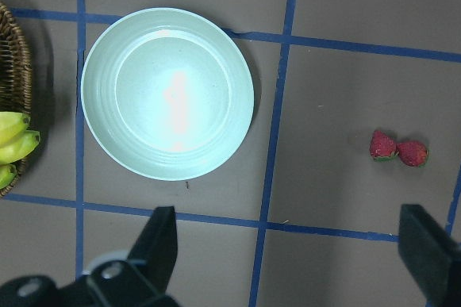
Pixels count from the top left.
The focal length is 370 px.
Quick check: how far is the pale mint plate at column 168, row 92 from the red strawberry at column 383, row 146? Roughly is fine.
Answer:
10 inches
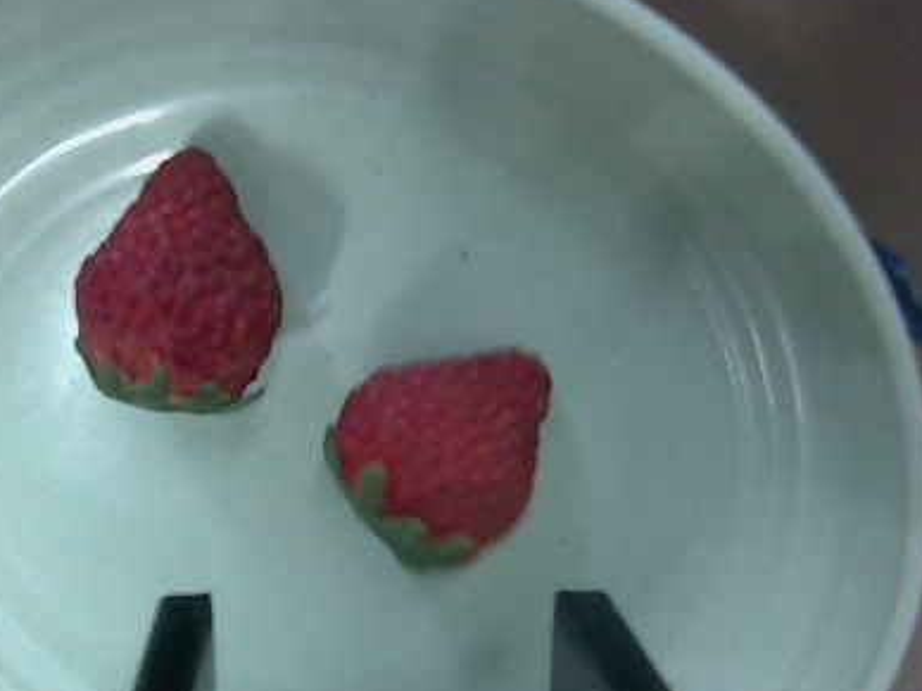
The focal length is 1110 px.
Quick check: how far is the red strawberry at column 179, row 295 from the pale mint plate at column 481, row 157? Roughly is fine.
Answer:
2 inches
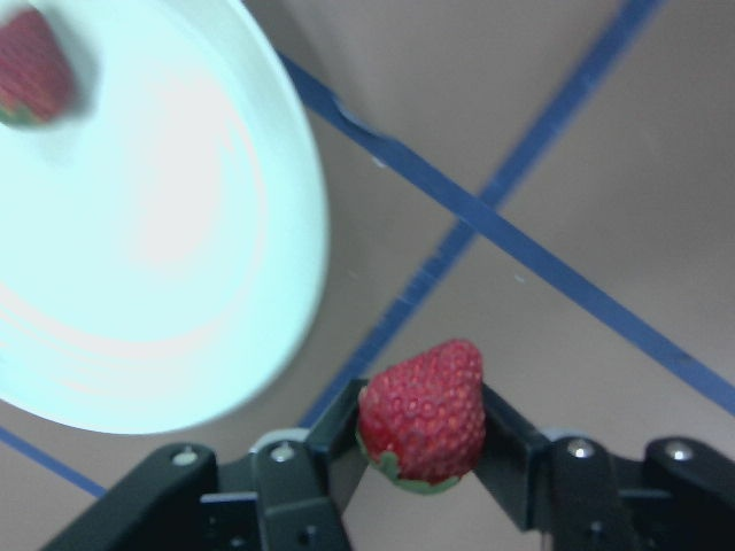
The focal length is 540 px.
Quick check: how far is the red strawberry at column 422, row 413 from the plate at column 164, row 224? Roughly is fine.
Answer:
5 inches
